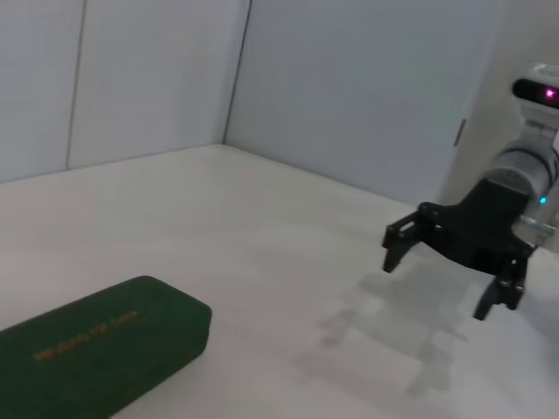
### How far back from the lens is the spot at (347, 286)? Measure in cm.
about 51.7 cm

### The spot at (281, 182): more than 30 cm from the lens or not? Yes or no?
yes

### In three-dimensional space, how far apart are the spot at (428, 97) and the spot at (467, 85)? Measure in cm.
about 5.8 cm

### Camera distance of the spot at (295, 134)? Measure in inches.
about 36.0 in

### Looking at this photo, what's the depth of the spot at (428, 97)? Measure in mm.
about 826 mm

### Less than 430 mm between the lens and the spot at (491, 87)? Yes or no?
no

